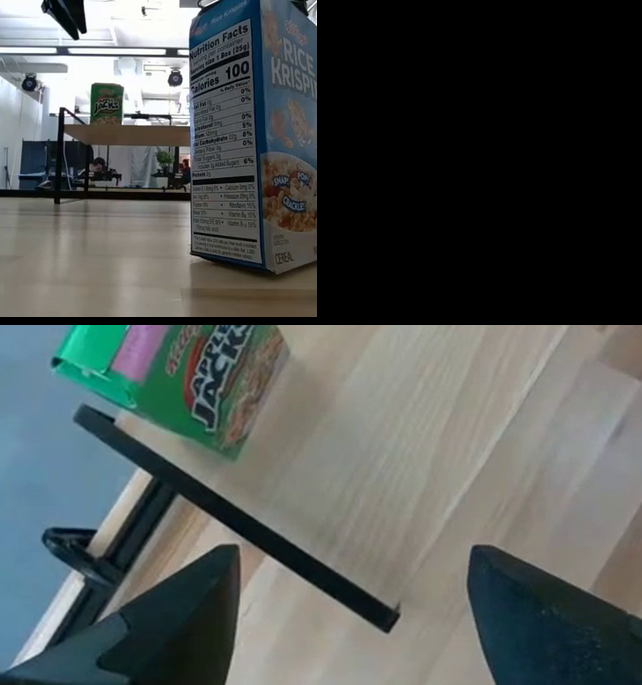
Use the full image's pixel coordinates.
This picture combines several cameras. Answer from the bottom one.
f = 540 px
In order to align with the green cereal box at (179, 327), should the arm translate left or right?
Left.
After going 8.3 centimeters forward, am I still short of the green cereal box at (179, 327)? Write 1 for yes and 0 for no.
1
